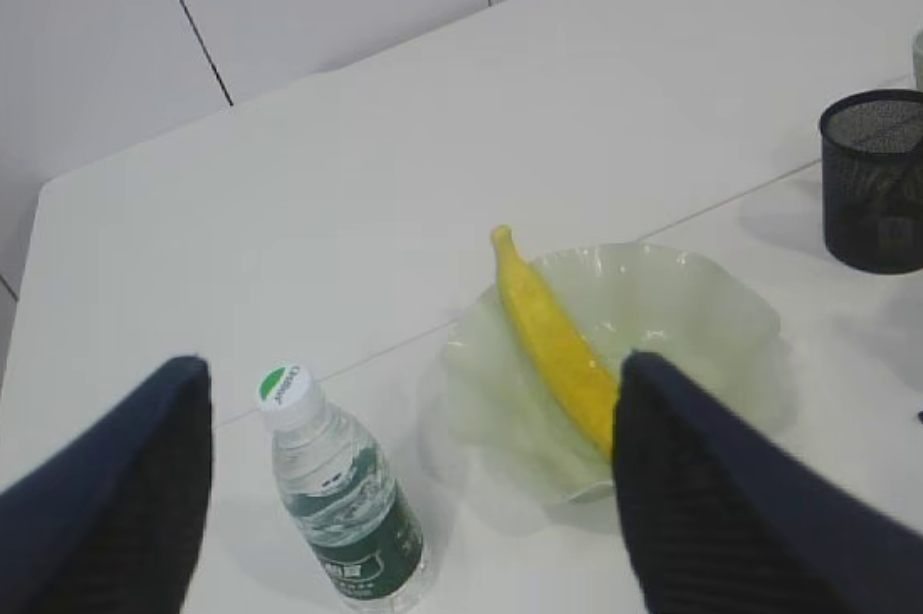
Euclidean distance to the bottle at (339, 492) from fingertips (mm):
330
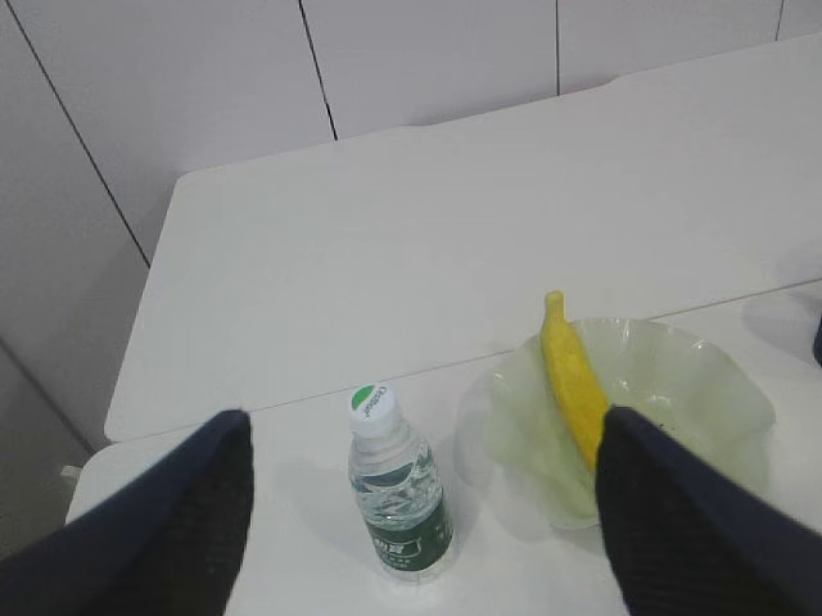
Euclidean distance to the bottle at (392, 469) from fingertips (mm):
291
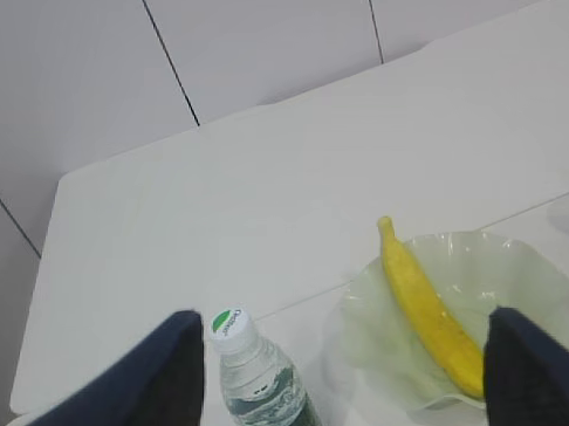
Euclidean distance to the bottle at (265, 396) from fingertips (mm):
328
